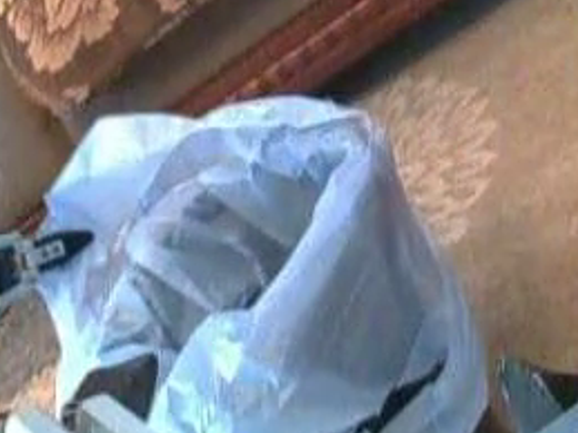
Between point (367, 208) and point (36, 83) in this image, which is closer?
point (367, 208)

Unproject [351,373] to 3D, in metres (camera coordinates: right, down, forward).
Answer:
(0.034, 0.063, 0.398)

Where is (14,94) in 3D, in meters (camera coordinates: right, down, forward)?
(-0.435, -0.145, 1.140)

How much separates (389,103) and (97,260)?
2.055ft

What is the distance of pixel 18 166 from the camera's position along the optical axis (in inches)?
47.08

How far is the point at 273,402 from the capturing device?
1.243 ft

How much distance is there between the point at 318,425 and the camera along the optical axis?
388 mm

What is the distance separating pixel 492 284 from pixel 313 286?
15.90 inches

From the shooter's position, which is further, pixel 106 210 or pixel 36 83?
pixel 36 83

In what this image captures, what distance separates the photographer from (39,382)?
1229 millimetres

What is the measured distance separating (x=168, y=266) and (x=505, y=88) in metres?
0.548

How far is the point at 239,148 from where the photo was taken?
1.787ft

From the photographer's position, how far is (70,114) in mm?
1071

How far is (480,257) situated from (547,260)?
2.97 inches

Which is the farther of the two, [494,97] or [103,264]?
[494,97]

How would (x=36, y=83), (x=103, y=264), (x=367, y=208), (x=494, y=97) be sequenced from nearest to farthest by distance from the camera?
(x=367, y=208), (x=103, y=264), (x=494, y=97), (x=36, y=83)

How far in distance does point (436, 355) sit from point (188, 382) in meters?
0.142

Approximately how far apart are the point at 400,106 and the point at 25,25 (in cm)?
54.4

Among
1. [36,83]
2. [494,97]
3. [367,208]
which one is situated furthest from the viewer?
[36,83]

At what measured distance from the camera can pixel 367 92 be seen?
45.31 inches

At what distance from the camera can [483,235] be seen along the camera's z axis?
0.791 metres

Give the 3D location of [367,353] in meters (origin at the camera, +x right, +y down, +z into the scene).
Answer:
(0.043, 0.056, 0.403)

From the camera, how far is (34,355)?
131.2 cm
